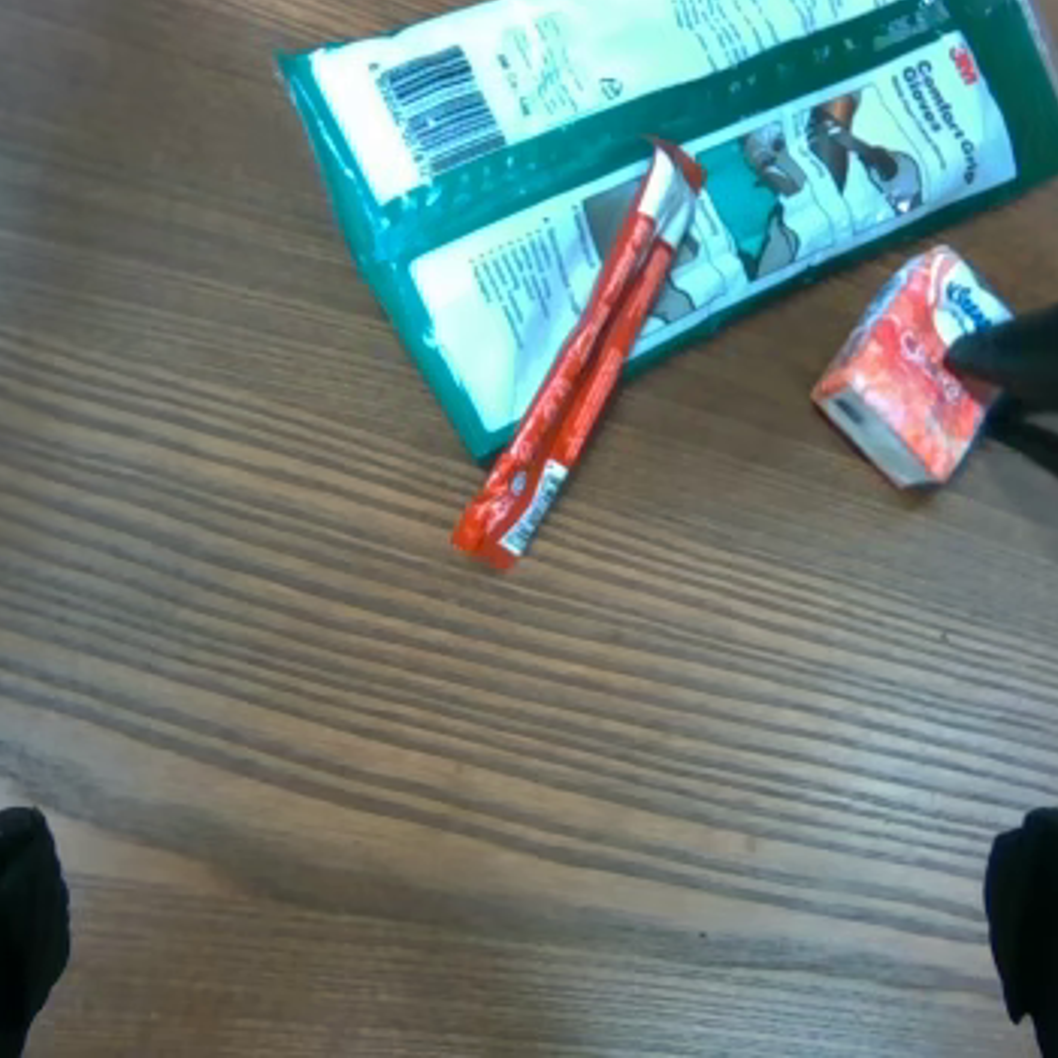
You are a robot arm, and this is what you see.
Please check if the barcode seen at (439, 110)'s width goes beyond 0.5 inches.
Yes.
